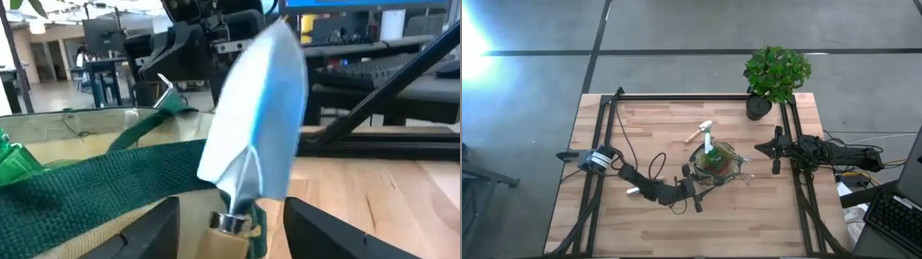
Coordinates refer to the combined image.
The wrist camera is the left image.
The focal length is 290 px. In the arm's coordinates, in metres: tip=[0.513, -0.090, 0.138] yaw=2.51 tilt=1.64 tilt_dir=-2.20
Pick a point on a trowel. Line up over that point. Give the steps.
Trowel: at (256, 129)
Spot straight below the gripper: (233, 209)
Offset right in the picture ≈ 0.007 m
Offset up in the picture ≈ -0.006 m (measured in the arm's xy plane; from this camera angle, the point appears above the landing spot)
Picture right, in the arm's axes = (cos(yaw), sin(yaw)) = (cos(2.51), sin(2.51)) = (-0.807, 0.590)
Picture up, in the arm's axes = (-sin(yaw), cos(yaw)) = (-0.590, -0.807)
Move = offset right × picture right + offset up × picture up = 0.007 × (-0.807, 0.590) + (-0.006) × (-0.590, -0.807) = (-0.002, 0.009) m
Goal = tip + move = (0.513, -0.090) + (-0.002, 0.009) = (0.511, -0.081) m
Distance to move = √((-0.002)² + 0.009²) = 0.009 m
Already lined up (within 0.02 m)? 0.009 < 0.02, so yes
